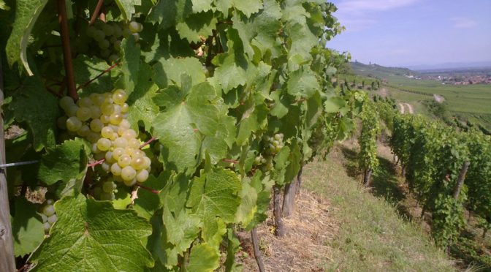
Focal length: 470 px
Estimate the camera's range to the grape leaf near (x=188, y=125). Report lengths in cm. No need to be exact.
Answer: About 72 cm
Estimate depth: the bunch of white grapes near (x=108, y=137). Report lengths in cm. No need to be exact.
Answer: About 70 cm
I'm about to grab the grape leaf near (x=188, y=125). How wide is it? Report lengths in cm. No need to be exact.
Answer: About 14 cm
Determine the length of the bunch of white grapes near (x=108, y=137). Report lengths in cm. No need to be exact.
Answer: About 15 cm
